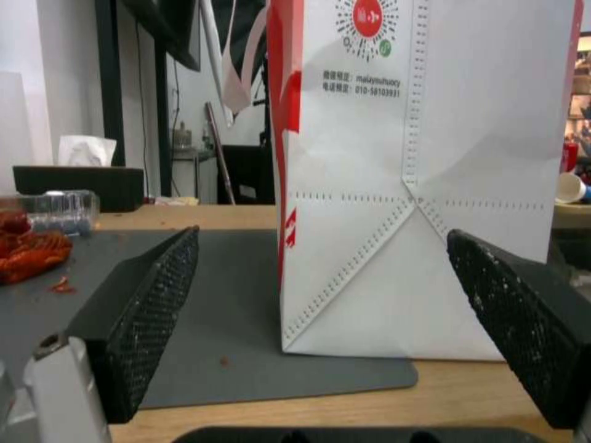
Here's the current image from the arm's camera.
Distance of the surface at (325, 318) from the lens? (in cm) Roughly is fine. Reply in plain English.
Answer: That's 24 cm.
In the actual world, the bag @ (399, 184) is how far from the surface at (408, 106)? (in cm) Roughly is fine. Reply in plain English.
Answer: They're about 4 cm apart.
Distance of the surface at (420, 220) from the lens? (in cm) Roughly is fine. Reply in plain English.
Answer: Maybe 23 cm.
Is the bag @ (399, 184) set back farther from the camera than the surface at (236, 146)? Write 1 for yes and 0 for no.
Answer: 0
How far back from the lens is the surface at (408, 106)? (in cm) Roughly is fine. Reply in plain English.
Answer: Maybe 22 cm.
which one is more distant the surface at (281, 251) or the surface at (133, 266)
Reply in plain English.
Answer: Probably the surface at (281, 251).
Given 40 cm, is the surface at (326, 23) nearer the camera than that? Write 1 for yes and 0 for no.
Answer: 1
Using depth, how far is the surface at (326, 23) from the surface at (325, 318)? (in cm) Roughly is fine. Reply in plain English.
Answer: Roughly 16 cm.
